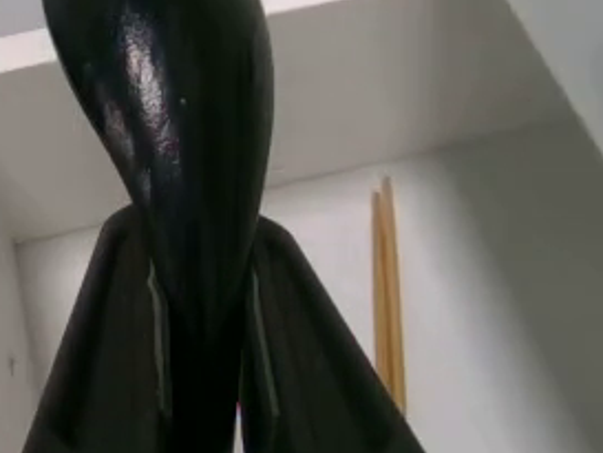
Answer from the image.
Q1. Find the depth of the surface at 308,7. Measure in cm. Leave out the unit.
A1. 29.2

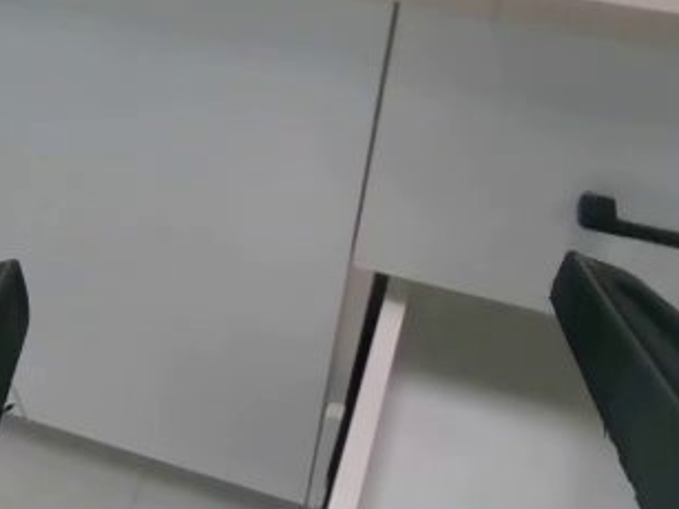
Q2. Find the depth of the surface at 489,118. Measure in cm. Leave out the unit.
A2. 46.6

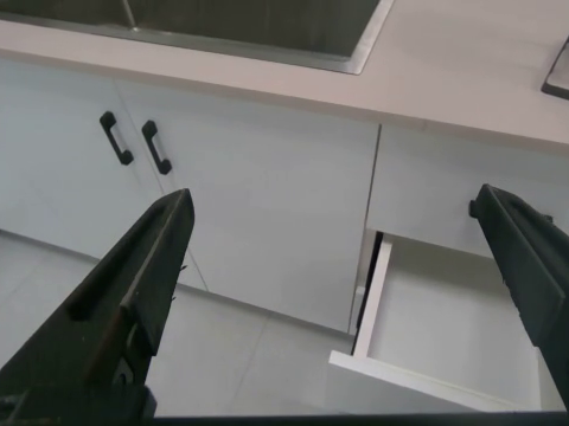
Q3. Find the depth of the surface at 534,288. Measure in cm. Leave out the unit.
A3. 9.3

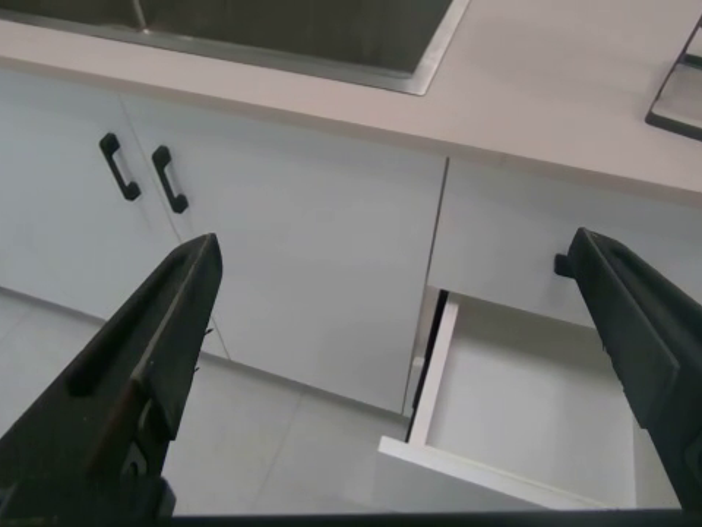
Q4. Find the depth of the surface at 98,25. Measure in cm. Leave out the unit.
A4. 60.0

